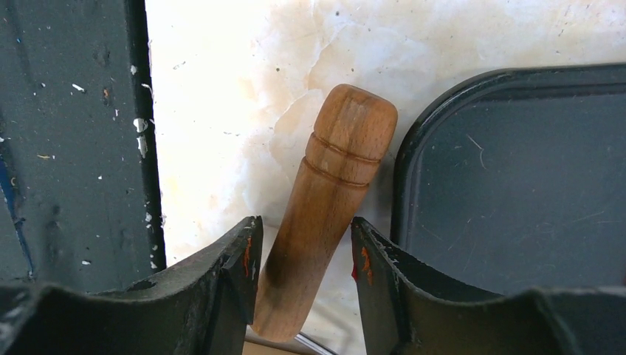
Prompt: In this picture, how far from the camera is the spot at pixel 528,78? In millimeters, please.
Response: I'd estimate 120 millimeters.

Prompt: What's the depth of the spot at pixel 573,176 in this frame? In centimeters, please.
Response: Depth: 14.5 centimeters.

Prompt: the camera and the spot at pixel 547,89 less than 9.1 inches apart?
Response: yes

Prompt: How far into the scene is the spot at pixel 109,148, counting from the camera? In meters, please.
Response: It's roughly 0.137 meters from the lens.

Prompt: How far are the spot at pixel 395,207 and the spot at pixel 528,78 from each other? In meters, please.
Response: Looks like 0.074 meters.

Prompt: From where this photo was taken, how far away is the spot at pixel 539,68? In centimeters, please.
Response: About 12.2 centimeters.

